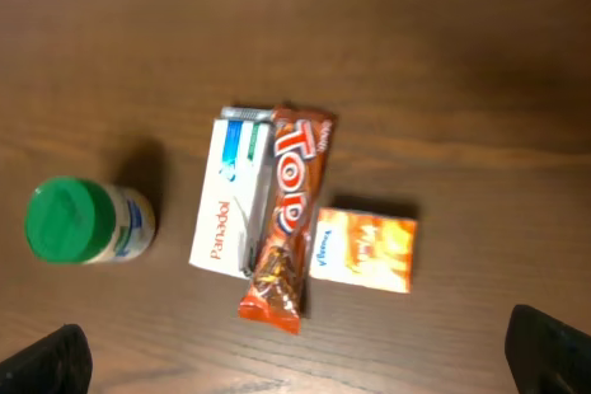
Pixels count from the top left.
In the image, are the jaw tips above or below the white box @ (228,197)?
below

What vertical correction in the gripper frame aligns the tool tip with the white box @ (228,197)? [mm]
66 down

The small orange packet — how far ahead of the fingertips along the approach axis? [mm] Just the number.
188

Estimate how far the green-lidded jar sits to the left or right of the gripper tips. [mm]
151 left

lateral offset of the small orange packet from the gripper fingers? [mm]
58 right

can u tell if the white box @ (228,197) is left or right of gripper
left

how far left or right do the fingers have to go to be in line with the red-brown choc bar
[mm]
1 right

